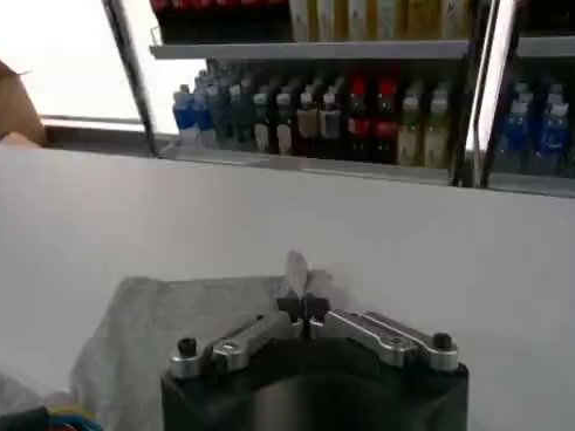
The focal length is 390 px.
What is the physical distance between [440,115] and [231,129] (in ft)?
2.042

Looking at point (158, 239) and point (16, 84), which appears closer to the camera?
point (158, 239)

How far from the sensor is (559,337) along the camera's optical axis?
18.7 cm

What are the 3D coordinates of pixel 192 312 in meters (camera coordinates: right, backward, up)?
(-0.055, -0.225, -0.056)

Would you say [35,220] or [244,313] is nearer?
[244,313]

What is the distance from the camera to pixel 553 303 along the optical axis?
20.3 cm

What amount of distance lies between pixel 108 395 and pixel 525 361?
201 mm

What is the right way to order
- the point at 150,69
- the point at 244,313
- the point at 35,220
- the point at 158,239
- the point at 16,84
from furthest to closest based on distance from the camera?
the point at 16,84
the point at 150,69
the point at 35,220
the point at 158,239
the point at 244,313

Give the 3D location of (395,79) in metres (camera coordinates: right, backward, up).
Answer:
(0.296, -1.068, 0.374)

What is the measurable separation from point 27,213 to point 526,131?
3.296 ft

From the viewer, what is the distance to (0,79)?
7.311ft

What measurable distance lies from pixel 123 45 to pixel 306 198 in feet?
3.427

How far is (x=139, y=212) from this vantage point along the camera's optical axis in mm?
317

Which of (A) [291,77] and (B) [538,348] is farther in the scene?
(A) [291,77]

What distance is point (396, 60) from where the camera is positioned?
110.5 cm

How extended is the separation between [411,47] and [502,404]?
0.897m

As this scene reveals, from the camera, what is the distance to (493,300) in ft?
0.685

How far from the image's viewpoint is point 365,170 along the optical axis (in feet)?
3.633

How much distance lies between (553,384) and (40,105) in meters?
2.971

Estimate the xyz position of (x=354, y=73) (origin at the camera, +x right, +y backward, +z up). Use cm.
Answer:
(19.2, -111.8, 40.8)

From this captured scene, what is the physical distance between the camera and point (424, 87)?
3.518 ft

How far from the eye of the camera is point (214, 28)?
1.108 m

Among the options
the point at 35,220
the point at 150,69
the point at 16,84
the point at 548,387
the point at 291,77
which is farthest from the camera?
the point at 16,84
